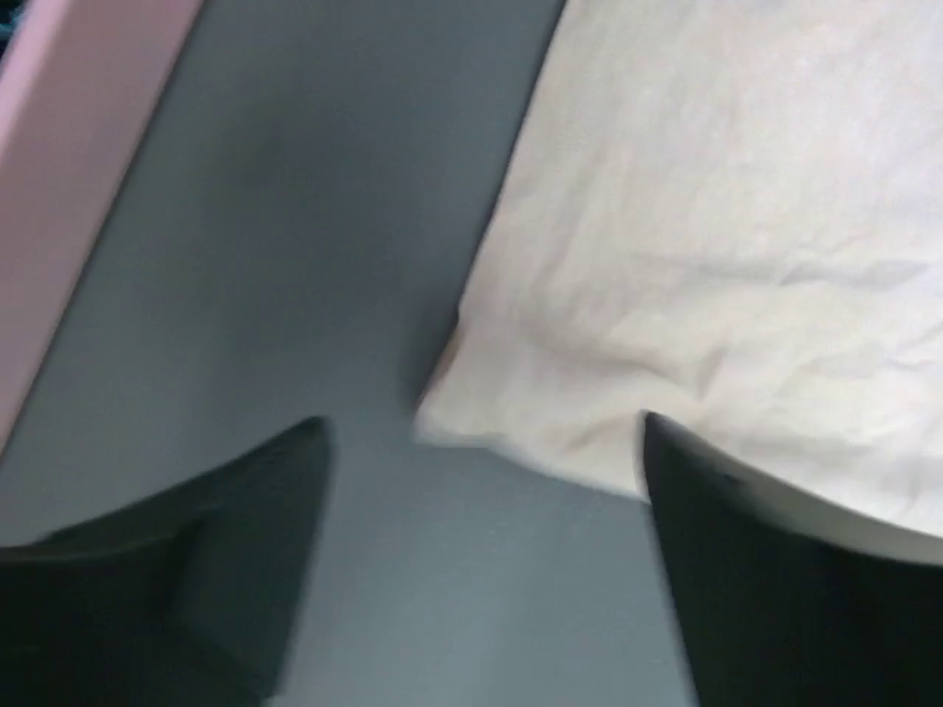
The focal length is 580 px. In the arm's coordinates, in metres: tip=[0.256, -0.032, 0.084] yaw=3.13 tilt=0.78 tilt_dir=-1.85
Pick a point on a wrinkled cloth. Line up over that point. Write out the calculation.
Wrinkled cloth: at (712, 251)
Spot straight below the gripper: (439, 385)
Offset right in the image: about 0.108 m
Offset up in the image: about 0.049 m
Image right, in the arm's axes = (cos(yaw), sin(yaw)) = (cos(3.13), sin(3.13)) = (-1.000, 0.012)
Image up, in the arm's axes = (-sin(yaw), cos(yaw)) = (-0.012, -1.000)
Move = offset right * image right + offset up * image up = 0.108 * (-1.000, 0.012) + 0.049 * (-0.012, -1.000) = (-0.109, -0.048) m
Goal = tip + move = (0.256, -0.032) + (-0.109, -0.048) = (0.147, -0.080) m
Length of the move = sqrt((-0.109)^2 + (-0.048)^2) = 0.119 m
Already lined up (within 0.02 m)? 0.119 >= 0.02, so no
